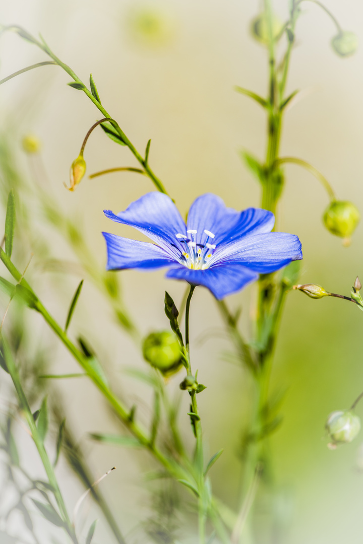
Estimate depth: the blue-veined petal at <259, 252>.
The range from the camera to the blue-veined petal at <259, 252> is 0.082 m.

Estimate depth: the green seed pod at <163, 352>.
The range from the camera to the green seed pod at <163, 352> is 0.090 m.

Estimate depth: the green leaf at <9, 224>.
The range from the camera to the green leaf at <9, 224> is 0.076 m.

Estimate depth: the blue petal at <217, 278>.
The range from the camera to the blue petal at <217, 278> is 0.075 m.

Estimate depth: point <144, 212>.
The range from the camera to point <144, 212> is 0.086 m.

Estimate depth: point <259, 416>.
The range from the camera to point <259, 416> is 0.112 m.

